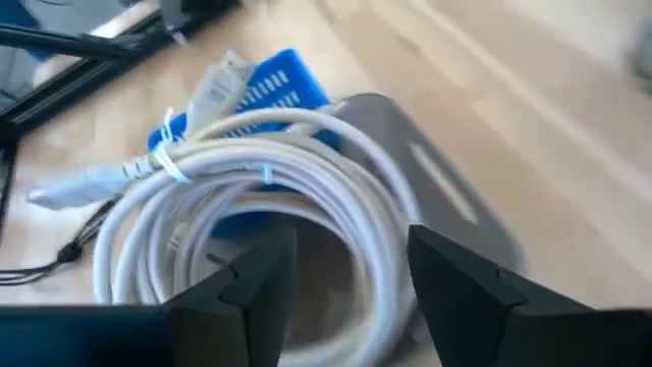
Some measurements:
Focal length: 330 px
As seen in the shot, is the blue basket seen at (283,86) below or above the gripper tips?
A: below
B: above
B
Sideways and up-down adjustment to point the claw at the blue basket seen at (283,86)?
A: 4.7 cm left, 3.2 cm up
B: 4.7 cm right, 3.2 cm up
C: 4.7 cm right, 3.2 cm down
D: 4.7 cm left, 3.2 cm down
A
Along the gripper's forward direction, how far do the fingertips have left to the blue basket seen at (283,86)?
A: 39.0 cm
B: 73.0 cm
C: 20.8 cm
C
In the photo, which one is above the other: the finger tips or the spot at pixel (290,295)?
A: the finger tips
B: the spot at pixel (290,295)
A
